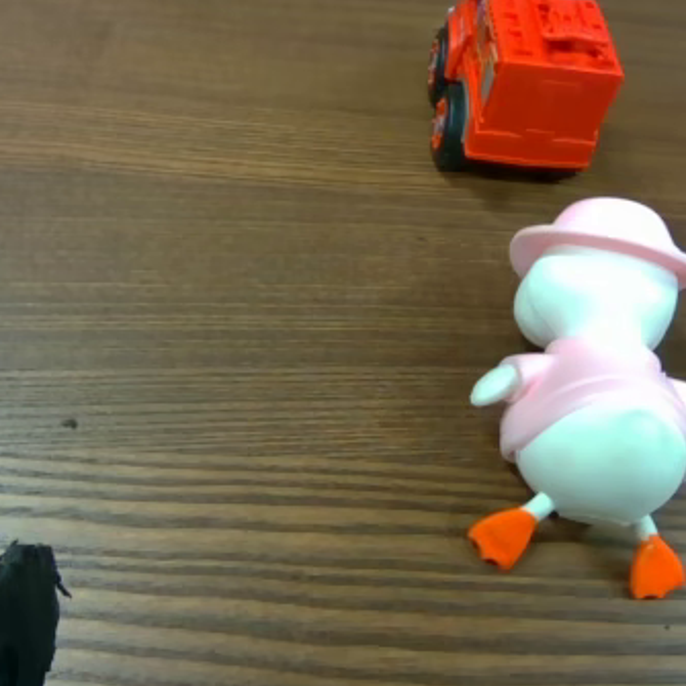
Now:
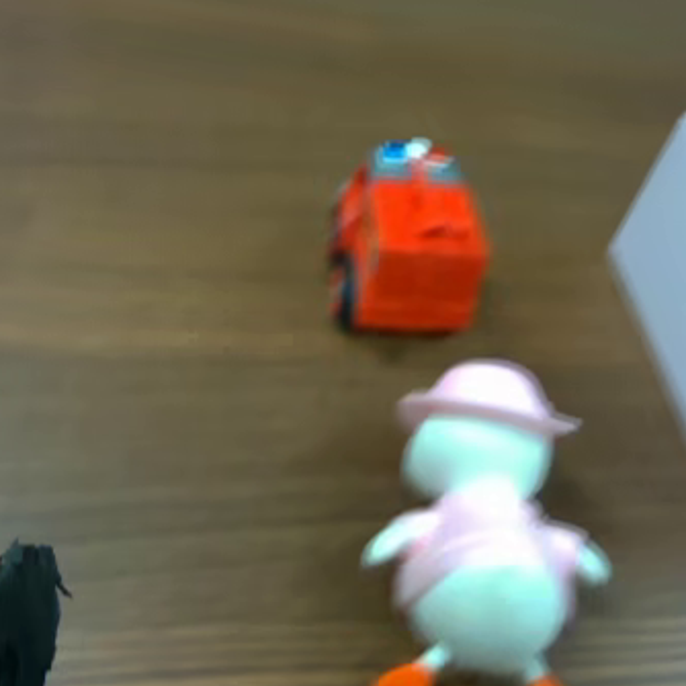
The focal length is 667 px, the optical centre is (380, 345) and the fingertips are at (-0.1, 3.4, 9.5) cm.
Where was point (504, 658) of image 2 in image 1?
[619, 510]
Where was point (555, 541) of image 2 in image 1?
[683, 393]
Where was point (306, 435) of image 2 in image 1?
[403, 274]
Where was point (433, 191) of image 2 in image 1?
[562, 0]
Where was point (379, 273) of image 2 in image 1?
[494, 94]
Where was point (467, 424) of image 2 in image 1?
[593, 260]
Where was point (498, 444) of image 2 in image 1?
[626, 284]
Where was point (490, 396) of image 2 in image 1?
[620, 231]
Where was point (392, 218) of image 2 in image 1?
[513, 27]
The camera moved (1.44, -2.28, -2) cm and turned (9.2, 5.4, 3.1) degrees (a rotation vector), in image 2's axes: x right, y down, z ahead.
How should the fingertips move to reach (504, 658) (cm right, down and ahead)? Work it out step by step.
Match in image 1: (619, 510)
Lens distortion: small
Without the rotation = (619, 510) rotated by (-9.2, -5.4, -3.1) degrees = (572, 610)
Disparity in x = 572 − 504 = 68 px
Pixels from centre = 572 − 380 = 192 px
Depth = (focal length × move right − pixels from centre × move ahead) ÷ disparity = (667 × 1.44 − 192 × (-2)) ÷ 68 = (960.48 − (-384)) ÷ 68 = 1344.48 ÷ 68 = 19.8 cm
Right of the camera = (x − centre x) × depth ÷ focal length = (504 − 380) × 19.8 ÷ 667 = 3.7 cm
Down from the camera = (y − centre y) × depth ÷ focal length = (658 − 345) × 19.8 ÷ 667 = 9.3 cm
From the fingertips = (right, down, depth) − fingertips = (3.7, 9.3, 19.8) − (-0.1, 3.4, 9.5) = (3.8, 5.9, 10.3) cm
If I closed now, would that point be between the fingertips? no
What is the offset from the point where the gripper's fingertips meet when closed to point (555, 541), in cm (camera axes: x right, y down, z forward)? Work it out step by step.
Match in image 1: (683, 393)
Lens distortion: small
Without the rotation = (683, 393) rotated by (-9.2, -5.4, -3.1) degrees = (621, 484)
Disparity in x = 621 − 555 = 66 px
Pixels from centre = 621 − 380 = 241 px
Depth = (focal length × move right − pixels from centre × move ahead) ÷ disparity = (667 × 1.44 − 241 × (-2)) ÷ 66 = (960.48 − (-482)) ÷ 66 = 1442.48 ÷ 66 = 21.9 cm
Right of the camera = (x − centre x) × depth ÷ focal length = (555 − 380) × 21.9 ÷ 667 = 5.7 cm
Down from the camera = (y − centre y) × depth ÷ focal length = (541 − 345) × 21.9 ÷ 667 = 6.4 cm
From the fingertips = (right, down, depth) − fingertips = (5.7, 6.4, 21.9) − (-0.1, 3.4, 9.5) = (5.8, 3.0, 12.4) cm
If I closed now, would that point be between the fingertips? no
